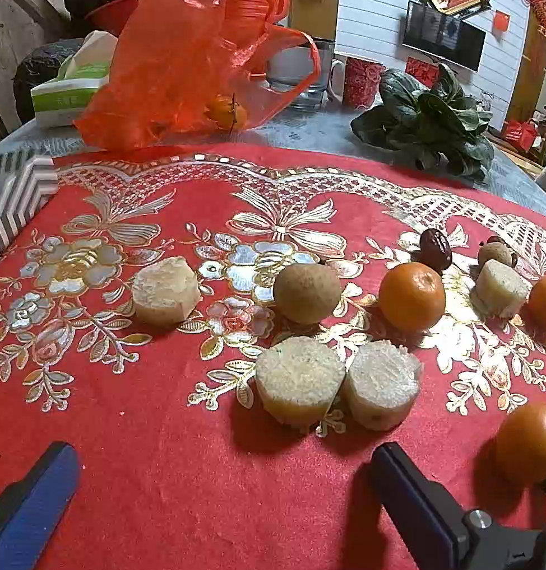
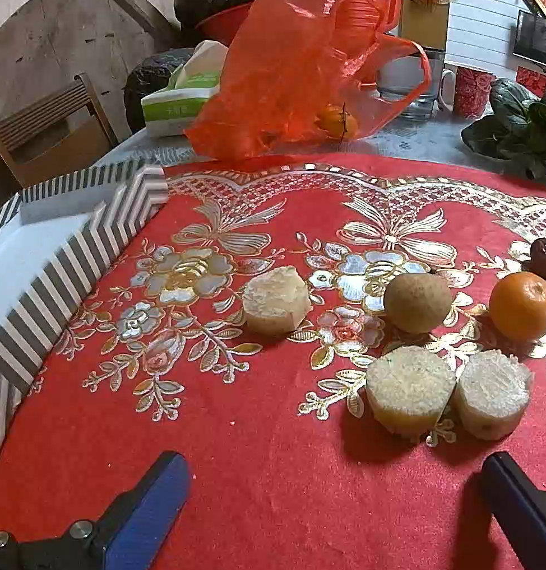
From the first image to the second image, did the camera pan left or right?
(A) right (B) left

B

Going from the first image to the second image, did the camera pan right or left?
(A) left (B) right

A

